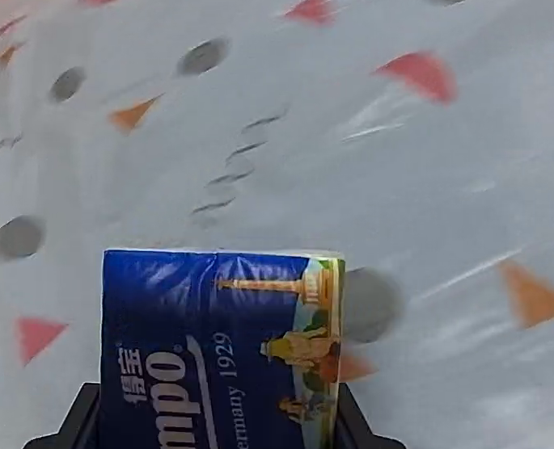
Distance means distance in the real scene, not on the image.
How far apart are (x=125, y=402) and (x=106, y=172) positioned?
0.189 meters

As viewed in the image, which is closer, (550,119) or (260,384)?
(260,384)

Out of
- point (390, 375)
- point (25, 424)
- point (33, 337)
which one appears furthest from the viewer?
point (33, 337)

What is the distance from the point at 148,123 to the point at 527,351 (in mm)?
219

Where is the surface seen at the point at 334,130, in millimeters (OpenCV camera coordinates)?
(28, -45, 232)

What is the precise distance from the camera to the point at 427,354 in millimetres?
176

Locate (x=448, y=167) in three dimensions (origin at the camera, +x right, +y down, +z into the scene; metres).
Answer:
(0.076, -0.026, 0.209)

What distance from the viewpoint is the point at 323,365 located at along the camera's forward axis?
9.7cm

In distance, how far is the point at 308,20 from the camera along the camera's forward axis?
271mm

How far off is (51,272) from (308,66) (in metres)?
0.173

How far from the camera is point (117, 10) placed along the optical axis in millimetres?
326

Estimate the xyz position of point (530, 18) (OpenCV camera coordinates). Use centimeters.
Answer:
(14.4, -11.6, 23.5)

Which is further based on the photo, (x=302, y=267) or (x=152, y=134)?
(x=152, y=134)

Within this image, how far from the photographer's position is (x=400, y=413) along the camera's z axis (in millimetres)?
168

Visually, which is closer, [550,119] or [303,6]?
[550,119]

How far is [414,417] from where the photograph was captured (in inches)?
6.53

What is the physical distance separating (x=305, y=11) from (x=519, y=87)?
12.9cm

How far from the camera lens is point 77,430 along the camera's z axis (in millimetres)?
85

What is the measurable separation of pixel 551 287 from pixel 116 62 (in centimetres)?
27.8

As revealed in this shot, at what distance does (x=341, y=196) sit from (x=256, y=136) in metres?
0.056

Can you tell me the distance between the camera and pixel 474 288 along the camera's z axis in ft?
0.599

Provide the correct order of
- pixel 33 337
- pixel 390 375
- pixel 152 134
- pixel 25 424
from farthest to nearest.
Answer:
pixel 152 134 → pixel 33 337 → pixel 25 424 → pixel 390 375

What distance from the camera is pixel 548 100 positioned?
0.692ft
